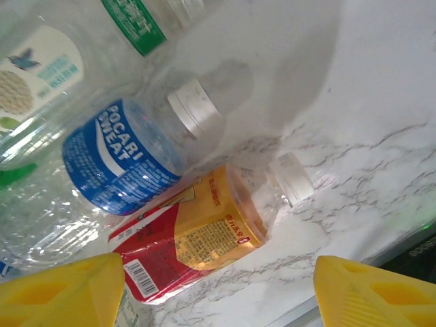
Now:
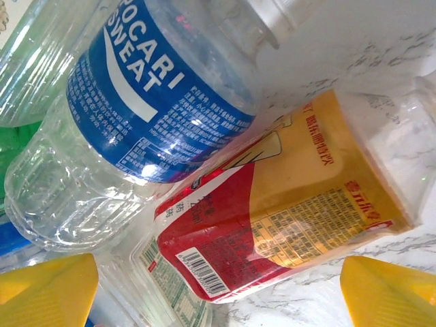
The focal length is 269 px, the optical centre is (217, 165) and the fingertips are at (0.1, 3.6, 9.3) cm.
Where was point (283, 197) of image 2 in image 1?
[193, 224]
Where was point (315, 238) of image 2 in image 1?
[211, 248]
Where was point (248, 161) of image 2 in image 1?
[175, 203]
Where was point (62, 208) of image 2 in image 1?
[42, 231]
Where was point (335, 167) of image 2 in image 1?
[221, 207]
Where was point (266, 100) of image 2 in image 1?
[190, 166]
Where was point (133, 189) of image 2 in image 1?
[97, 219]
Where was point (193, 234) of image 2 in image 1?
[137, 250]
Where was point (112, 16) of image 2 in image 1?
[101, 114]
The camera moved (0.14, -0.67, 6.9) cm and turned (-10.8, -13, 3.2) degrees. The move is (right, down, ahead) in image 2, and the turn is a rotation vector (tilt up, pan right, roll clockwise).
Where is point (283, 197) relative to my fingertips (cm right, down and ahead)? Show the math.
Same point in image 1: (193, 224)
Lens distortion: small
Corrected for the turn = (193, 224) rotated by (10.8, 13, -3.2) degrees = (256, 172)
Disparity in x = 256 - 283 = -27 px
Pixels from centre = 256 - 217 = 39 px
Depth = (focal length · move right - pixels from centre · move ahead) / disparity = (269 · 0.14 - 39 · 6.9) / (-27) = (37.66 - 269.1) / (-27) = -231.44 / (-27) = 8.6 cm
Right of the camera = (x - centre x) · depth / focal length = (283 - 217) · 8.6 / 269 = 2.1 cm
Down from the camera = (y - centre y) · depth / focal length = (197 - 165) · 8.6 / 269 = 1.0 cm
From the fingertips = (right, down, depth) - fingertips = (2.1, 1.0, 8.6) - (0.1, 3.6, 9.3) = (2.0, -2.6, -0.7) cm
Between the fingers? no
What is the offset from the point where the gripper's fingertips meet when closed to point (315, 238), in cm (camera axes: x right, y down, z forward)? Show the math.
Same point in image 1: (211, 248)
Lens distortion: small
Corrected for the turn = (211, 248) rotated by (10.8, 13, -3.2) degrees = (275, 194)
Disparity in y = 194 - 238 = -44 px
Pixels from centre = 194 - 165 = 29 px
Depth = (focal length · move down - pixels from centre · move ahead) / disparity = (269 · (-0.67) - 29 · 6.9) / (-44) = (-180.23 - 200.1) / (-44) = -380.33 / (-44) = 8.6 cm
Right of the camera = (x - centre x) · depth / focal length = (315 - 217) · 8.6 / 269 = 3.1 cm
Down from the camera = (y - centre y) · depth / focal length = (238 - 165) · 8.6 / 269 = 2.3 cm
From the fingertips = (right, down, depth) - fingertips = (3.1, 2.3, 8.6) - (0.1, 3.6, 9.3) = (3.0, -1.3, -0.7) cm
Between the fingers? maybe
